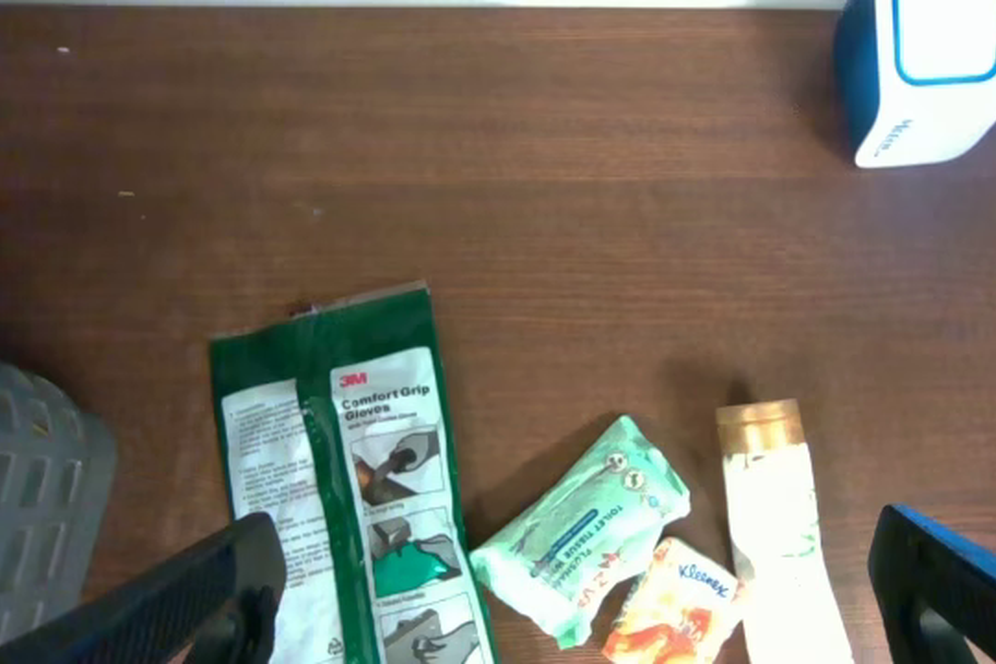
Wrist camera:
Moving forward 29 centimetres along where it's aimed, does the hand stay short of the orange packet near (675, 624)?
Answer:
no
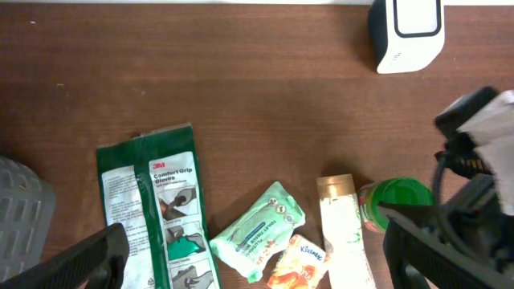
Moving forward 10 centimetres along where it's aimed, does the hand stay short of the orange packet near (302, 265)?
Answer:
yes
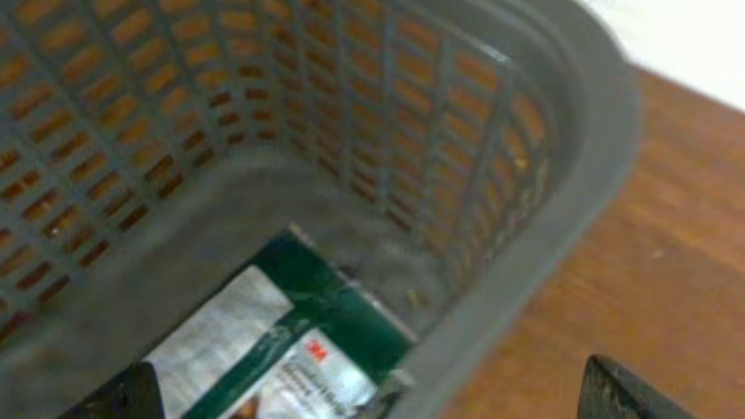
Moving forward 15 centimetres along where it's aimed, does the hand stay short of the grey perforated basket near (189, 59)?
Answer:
yes
